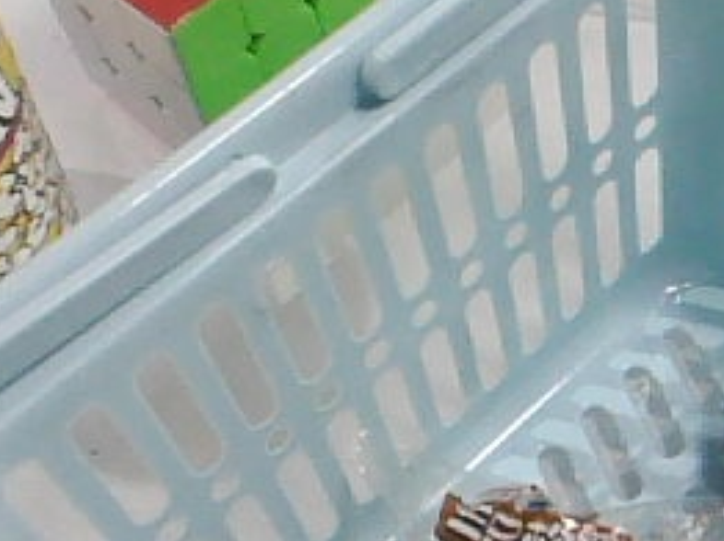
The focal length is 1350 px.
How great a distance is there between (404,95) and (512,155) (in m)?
0.06

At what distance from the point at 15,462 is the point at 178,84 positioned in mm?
215

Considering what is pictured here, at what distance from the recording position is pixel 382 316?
1.247 ft

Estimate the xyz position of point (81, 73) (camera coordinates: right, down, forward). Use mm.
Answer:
(-114, -81, 585)

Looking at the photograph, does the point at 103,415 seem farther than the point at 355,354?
No

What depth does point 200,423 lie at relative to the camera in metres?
0.35

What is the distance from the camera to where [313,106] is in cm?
32.3

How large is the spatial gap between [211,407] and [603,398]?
168 millimetres

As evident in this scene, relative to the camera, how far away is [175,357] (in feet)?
1.07

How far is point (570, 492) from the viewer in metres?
0.45

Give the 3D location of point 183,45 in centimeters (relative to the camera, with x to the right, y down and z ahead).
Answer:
(-5.9, -7.5, 47.5)

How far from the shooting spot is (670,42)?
392 millimetres

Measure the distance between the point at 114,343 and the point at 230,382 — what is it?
0.144 ft

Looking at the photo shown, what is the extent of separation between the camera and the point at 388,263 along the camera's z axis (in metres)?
0.36

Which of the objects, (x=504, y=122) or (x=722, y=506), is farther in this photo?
(x=722, y=506)

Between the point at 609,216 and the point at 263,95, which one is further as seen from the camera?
the point at 609,216

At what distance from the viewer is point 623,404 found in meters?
0.46

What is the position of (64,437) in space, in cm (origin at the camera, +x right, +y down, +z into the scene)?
(-6.6, 3.8, 31.6)

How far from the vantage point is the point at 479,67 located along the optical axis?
343 mm

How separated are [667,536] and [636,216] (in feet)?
0.35

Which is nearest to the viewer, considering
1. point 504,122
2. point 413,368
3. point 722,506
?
point 504,122

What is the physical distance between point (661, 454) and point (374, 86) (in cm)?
18.8

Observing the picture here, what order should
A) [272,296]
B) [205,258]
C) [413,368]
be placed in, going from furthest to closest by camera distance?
1. [413,368]
2. [272,296]
3. [205,258]
